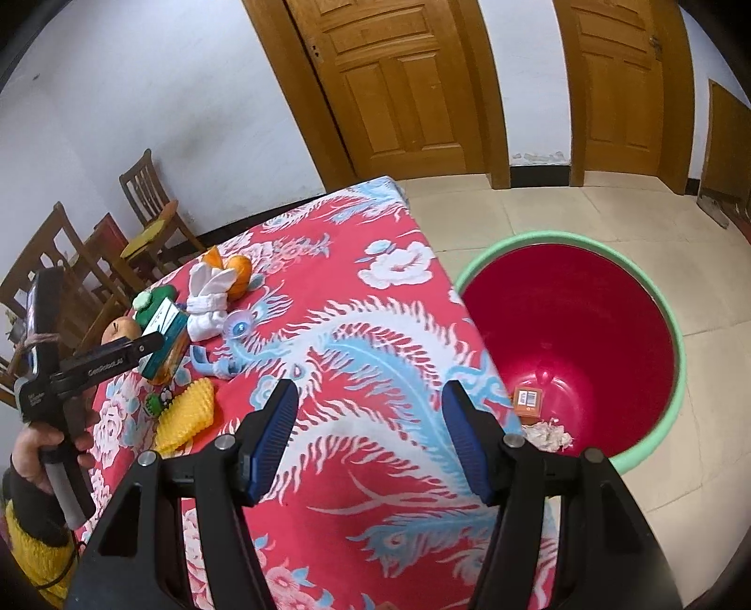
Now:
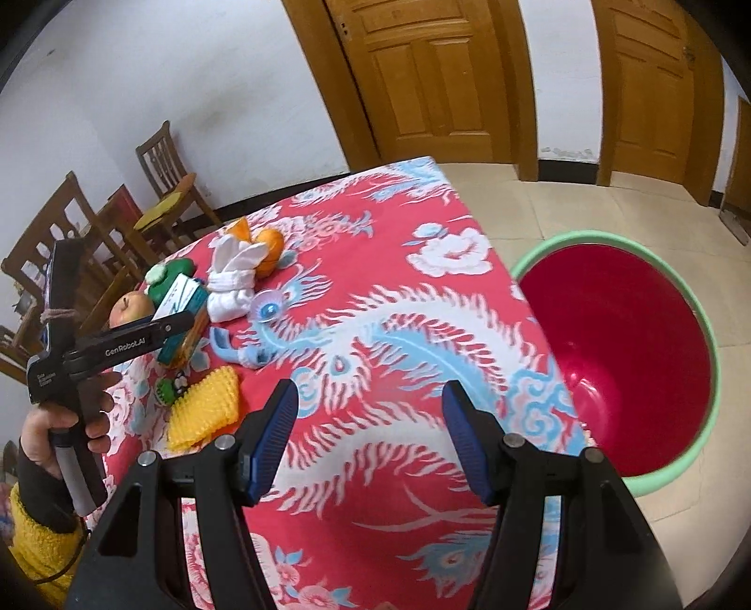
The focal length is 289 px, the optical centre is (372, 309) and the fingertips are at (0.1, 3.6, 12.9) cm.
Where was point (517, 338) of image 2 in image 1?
[452, 337]
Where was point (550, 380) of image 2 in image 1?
[482, 374]
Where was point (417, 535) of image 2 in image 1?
[363, 518]
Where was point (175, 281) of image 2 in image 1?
[160, 306]
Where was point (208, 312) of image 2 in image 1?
[188, 332]
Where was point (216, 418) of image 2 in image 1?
[194, 421]
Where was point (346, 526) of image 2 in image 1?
[302, 510]
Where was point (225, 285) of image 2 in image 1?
[200, 308]
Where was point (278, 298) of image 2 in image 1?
[247, 317]
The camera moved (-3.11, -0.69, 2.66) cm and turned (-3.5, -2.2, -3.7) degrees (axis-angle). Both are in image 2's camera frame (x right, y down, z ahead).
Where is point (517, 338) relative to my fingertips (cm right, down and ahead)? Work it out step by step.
Same point in image 1: (452, 337)
Lens distortion: too large to triangulate
Depth by eye ≈ 16.9 cm
Right of the camera ≈ 9.4 cm
Down from the camera ≈ 1.8 cm
From the fingertips = (right, down, depth) - fingertips = (9.4, 1.8, 16.9) - (0.1, 3.6, 12.9) = (9.3, -1.8, 4.0) cm
Between the fingers? no
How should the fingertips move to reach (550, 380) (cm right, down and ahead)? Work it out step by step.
Same point in image 1: (482, 374)
Lens distortion: too large to triangulate
Depth by eye ≈ 14.4 cm
Right of the camera ≈ 10.6 cm
Down from the camera ≈ 4.2 cm
From the fingertips = (right, down, depth) - fingertips = (10.6, 4.2, 14.4) - (0.1, 3.6, 12.9) = (10.5, 0.6, 1.5) cm
Between the fingers? no
